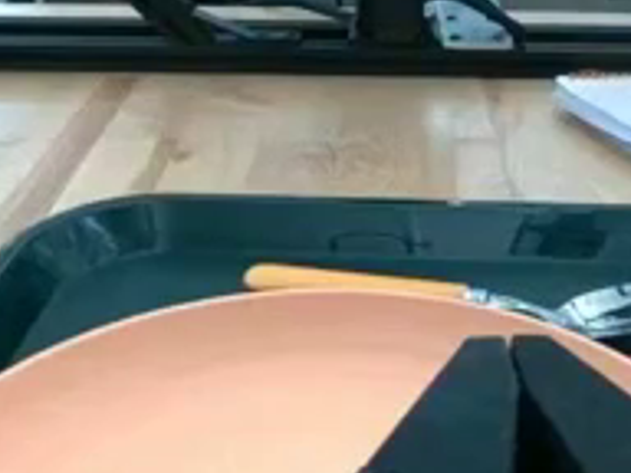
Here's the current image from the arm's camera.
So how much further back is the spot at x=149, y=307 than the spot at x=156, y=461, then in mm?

Along the optical axis, the spot at x=149, y=307 is offset behind the spot at x=156, y=461 by 106mm.

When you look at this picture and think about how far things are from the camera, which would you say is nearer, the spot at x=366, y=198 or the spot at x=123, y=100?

From the camera's viewpoint, the closer of the spot at x=366, y=198 and the spot at x=123, y=100 is the spot at x=366, y=198.

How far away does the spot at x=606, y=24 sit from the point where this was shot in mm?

The camera is separated from the spot at x=606, y=24 by 780mm.

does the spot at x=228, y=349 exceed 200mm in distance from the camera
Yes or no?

yes

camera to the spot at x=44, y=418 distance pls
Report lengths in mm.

From the lens, the spot at x=44, y=418 is about 336mm away.

